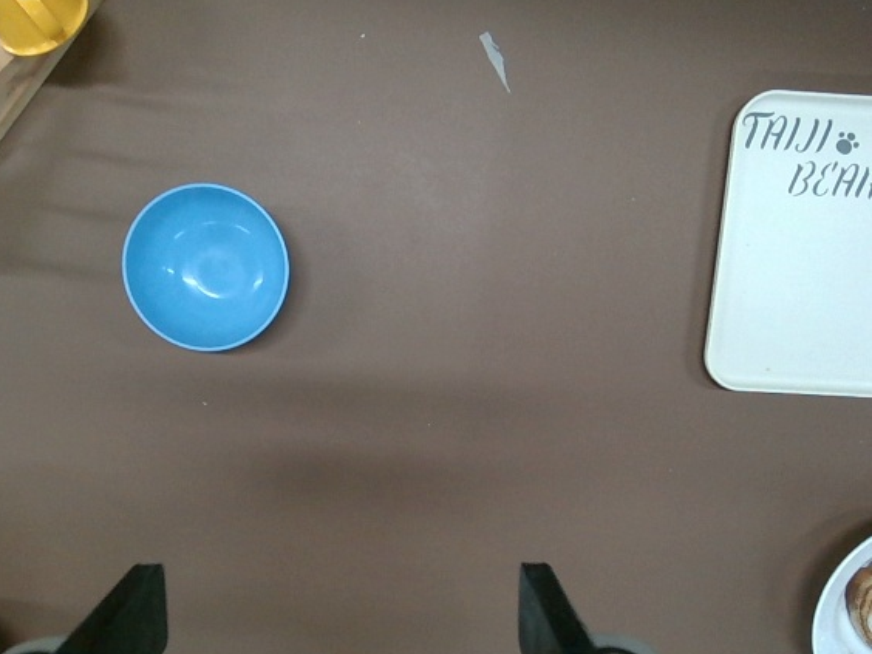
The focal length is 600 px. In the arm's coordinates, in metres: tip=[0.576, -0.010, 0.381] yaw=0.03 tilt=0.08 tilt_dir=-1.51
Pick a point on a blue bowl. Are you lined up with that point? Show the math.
Blue bowl: at (203, 251)
Going straight down, the gripper lands at: (370, 349)
Offset right in the image ≈ -0.142 m
Offset up in the image ≈ 0.092 m
Image right, in the arm's axes = (cos(yaw), sin(yaw)) = (cos(0.03), sin(0.03)) = (1.000, 0.030)
Image up, in the arm's axes = (-sin(yaw), cos(yaw)) = (-0.030, 1.000)
Move = offset right · image right + offset up · image up = -0.142 · (1.000, 0.030) + 0.092 · (-0.030, 1.000) = (-0.145, 0.088) m
New position = tip + move = (0.576, -0.010) + (-0.145, 0.088) = (0.431, 0.078) m
Length of the move = √((-0.145)² + 0.088²) = 0.170 m
Lined up (within 0.02 m)? 0.170 ≥ 0.02, so no
